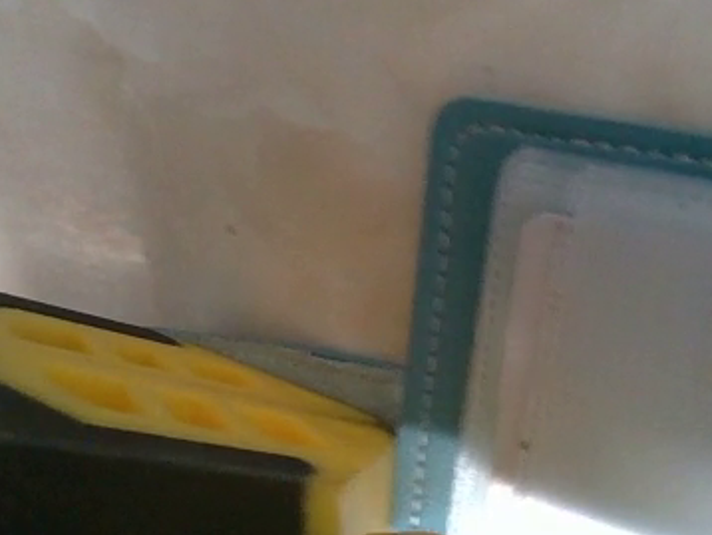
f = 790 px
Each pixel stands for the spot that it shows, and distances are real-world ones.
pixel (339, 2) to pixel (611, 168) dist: 4 cm
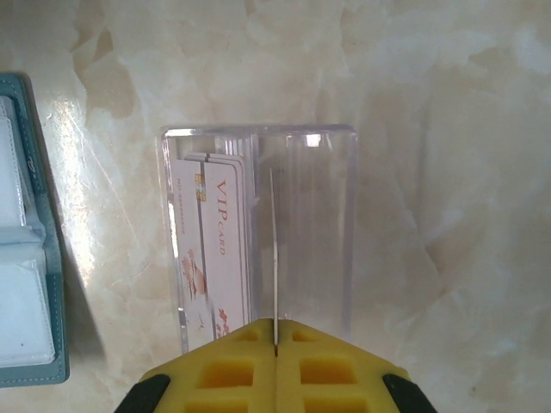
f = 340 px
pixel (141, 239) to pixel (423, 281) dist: 15 cm
